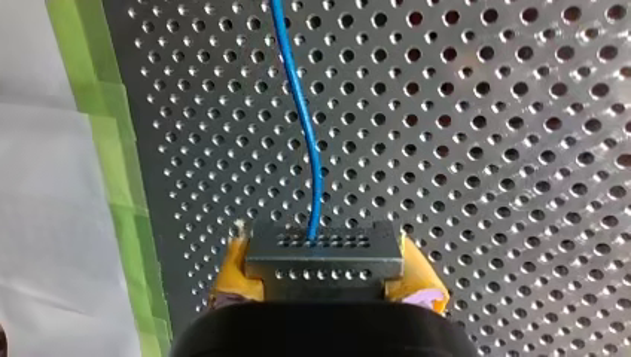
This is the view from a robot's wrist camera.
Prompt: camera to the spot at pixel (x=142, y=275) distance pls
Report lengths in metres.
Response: 0.426 m from the camera.

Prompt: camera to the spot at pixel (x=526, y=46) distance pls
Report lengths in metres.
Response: 0.247 m from the camera.

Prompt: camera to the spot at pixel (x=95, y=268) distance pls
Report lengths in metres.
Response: 0.450 m from the camera.

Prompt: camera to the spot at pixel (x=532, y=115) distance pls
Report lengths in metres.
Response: 0.260 m from the camera.

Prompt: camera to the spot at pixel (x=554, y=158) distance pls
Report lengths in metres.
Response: 0.268 m from the camera.

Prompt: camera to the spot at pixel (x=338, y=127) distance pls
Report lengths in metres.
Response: 0.299 m from the camera.

